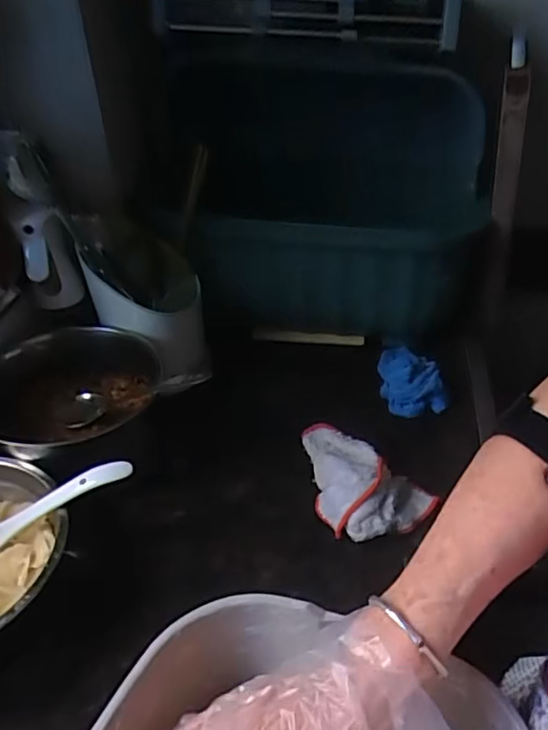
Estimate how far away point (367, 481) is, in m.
0.57
